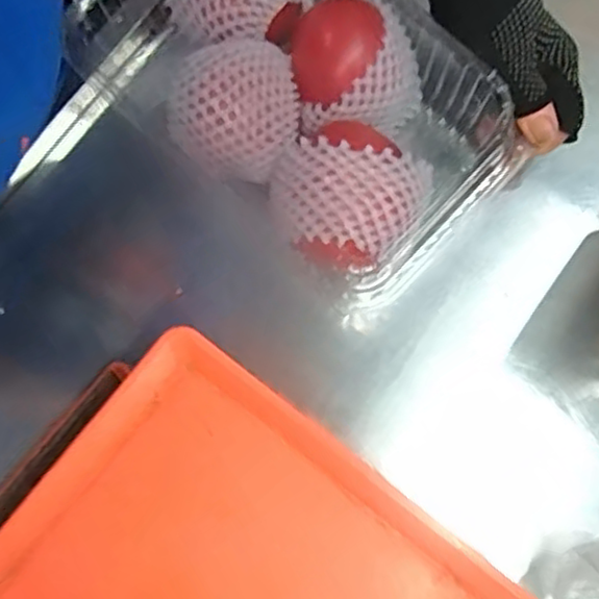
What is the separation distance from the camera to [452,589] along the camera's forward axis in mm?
319

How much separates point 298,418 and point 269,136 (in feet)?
0.598

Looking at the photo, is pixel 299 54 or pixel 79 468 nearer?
pixel 79 468

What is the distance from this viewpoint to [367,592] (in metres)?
0.319

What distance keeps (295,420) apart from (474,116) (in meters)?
0.256

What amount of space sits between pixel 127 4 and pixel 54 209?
214 millimetres

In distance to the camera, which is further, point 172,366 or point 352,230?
point 352,230

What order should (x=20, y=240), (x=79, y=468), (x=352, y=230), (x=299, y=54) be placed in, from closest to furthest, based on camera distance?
(x=79, y=468)
(x=352, y=230)
(x=299, y=54)
(x=20, y=240)

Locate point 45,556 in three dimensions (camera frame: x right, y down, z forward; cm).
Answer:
(-11.8, 12.1, 33.5)

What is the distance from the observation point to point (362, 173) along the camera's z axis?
402mm

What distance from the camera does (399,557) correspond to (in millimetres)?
323

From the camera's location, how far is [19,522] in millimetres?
337

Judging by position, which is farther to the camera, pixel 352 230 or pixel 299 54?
pixel 299 54

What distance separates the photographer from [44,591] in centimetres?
33.2

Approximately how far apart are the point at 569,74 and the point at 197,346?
0.893ft

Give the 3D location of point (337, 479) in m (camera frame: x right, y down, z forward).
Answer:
(0.018, 0.086, 0.333)

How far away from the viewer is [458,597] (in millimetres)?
317

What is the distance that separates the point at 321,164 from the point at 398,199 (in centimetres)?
4.8

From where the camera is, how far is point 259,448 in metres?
0.339

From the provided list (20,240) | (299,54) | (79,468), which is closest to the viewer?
(79,468)

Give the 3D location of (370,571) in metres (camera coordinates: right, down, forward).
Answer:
(0.033, 0.126, 0.322)

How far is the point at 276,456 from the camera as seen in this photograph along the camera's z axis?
0.338 meters

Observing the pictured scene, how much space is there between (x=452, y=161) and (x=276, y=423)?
0.272 m
